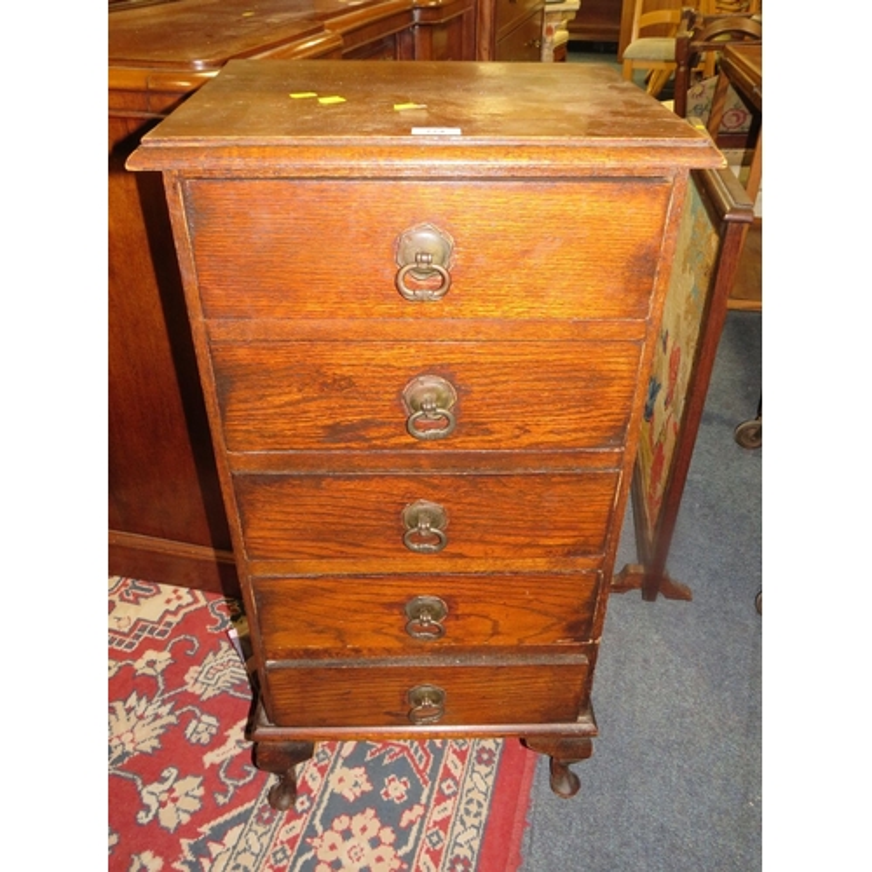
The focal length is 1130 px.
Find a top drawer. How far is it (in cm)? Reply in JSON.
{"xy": [478, 227], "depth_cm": 108.0}
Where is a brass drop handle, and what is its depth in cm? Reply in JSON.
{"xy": [424, 264], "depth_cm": 108.5}
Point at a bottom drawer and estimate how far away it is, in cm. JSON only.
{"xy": [428, 693], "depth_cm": 144.9}
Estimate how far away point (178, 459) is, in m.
1.754
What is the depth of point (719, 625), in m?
1.883
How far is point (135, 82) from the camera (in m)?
1.376
